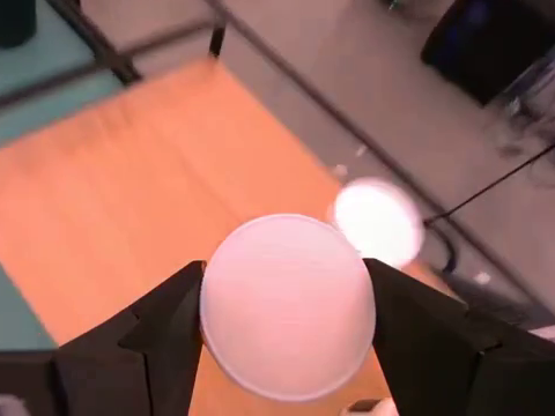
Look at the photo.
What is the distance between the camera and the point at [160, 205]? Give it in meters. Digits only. 0.217
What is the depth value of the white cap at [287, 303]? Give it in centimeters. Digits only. 9.3
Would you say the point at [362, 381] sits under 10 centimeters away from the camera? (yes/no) No
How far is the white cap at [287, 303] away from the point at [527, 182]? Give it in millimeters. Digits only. 2258
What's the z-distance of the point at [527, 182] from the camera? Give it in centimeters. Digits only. 197.1
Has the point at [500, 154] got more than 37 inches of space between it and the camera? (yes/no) Yes
